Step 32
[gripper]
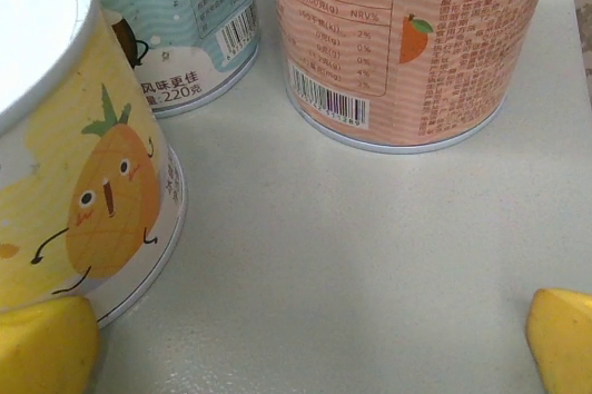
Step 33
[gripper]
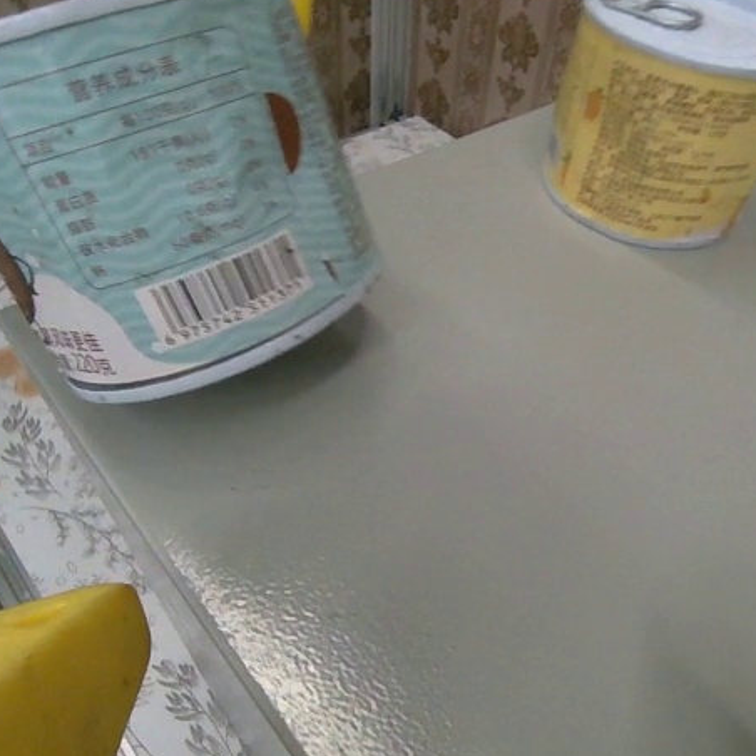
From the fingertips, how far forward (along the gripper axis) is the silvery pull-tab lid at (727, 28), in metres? Around 0.161m.
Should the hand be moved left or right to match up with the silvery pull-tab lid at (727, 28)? Right.
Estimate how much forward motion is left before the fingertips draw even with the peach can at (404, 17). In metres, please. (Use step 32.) Around 0.024m.
